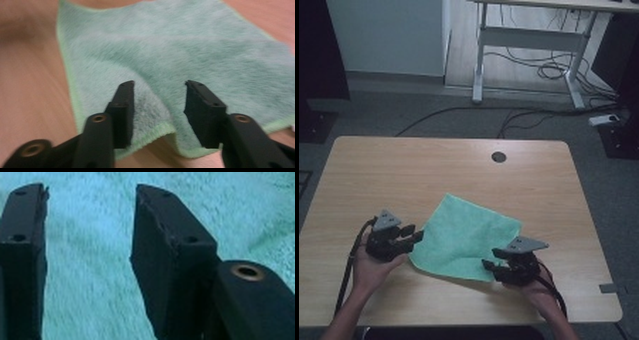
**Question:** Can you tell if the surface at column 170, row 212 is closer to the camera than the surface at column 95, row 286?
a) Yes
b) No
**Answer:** a)

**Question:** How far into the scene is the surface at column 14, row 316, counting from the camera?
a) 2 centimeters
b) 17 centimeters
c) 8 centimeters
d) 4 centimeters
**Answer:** c)

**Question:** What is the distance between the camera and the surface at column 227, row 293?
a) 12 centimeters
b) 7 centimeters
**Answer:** b)

